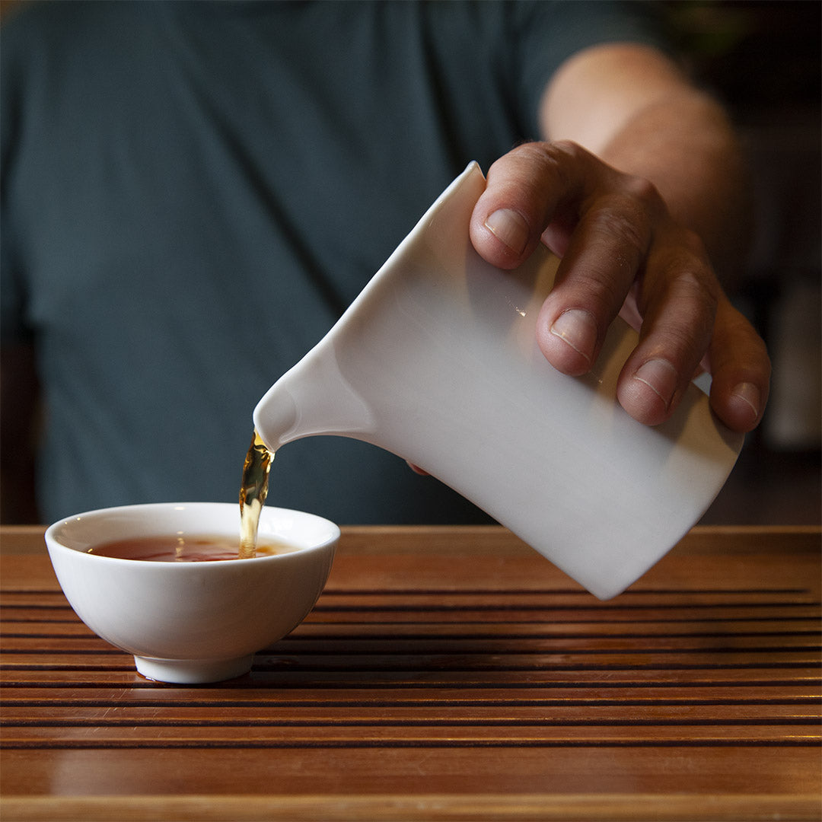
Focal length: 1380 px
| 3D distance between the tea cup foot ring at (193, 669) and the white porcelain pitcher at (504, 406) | 11 cm |
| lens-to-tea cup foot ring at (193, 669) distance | 38 cm |
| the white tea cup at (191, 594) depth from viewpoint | 36 cm |
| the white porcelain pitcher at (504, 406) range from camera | 37 cm |
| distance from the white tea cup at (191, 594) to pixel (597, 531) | 11 cm |
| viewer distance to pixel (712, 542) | 53 cm |
